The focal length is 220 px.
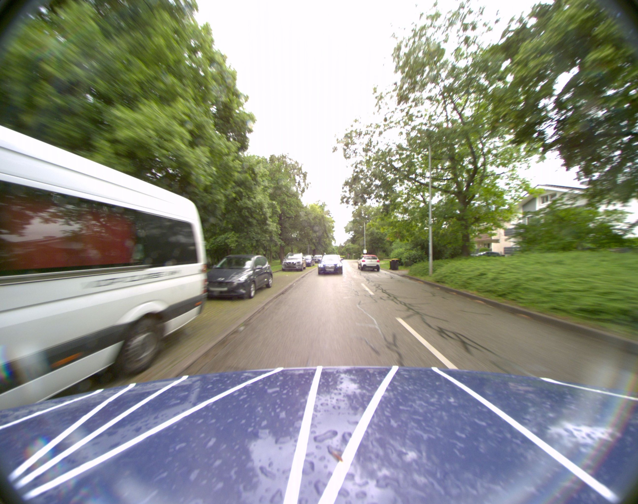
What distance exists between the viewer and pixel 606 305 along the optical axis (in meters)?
4.68

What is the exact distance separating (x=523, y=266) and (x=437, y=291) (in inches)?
131

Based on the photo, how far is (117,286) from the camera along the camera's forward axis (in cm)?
255

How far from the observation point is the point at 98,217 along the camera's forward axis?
2.43 metres

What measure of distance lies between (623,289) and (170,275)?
8.93 m

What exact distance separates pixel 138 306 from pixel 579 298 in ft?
28.2

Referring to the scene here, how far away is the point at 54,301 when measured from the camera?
1961 millimetres

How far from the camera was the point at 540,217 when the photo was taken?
1293 cm

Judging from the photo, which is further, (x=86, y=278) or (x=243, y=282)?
(x=243, y=282)

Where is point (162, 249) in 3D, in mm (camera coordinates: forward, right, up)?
(3333, -2352, 77)

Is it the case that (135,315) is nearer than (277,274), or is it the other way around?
(135,315)

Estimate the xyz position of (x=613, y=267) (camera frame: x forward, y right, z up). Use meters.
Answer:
(6.40, 8.36, -0.38)

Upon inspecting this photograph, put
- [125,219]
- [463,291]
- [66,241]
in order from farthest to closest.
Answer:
[463,291] > [125,219] > [66,241]

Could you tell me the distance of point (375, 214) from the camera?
51.5 meters

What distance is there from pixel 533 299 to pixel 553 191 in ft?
109

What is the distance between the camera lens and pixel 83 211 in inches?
89.9

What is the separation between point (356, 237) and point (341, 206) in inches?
1821

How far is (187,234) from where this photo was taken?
13.0 feet

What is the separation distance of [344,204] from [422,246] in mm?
11922

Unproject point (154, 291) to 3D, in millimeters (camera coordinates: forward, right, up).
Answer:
(3089, -2283, -517)

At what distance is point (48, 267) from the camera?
202 centimetres

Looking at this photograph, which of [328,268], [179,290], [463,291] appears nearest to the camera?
[179,290]

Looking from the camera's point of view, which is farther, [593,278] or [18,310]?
[593,278]
